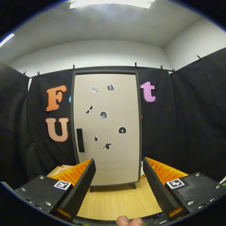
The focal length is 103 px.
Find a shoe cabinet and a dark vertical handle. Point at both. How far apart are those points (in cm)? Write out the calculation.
Shoe cabinet: at (106, 128), depth ≈ 43.4 cm
Dark vertical handle: at (80, 140), depth ≈ 41.7 cm
Gap across the image ≈ 13.1 cm
Depth gap = 43.4 - 41.7 = 1.7 cm
Distance = √(gap across the image² + depth gap²) = √(13.1² + 1.7²) = 13.2 cm
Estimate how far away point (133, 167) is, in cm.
44.8
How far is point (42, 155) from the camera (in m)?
0.878
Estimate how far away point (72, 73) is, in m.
1.005
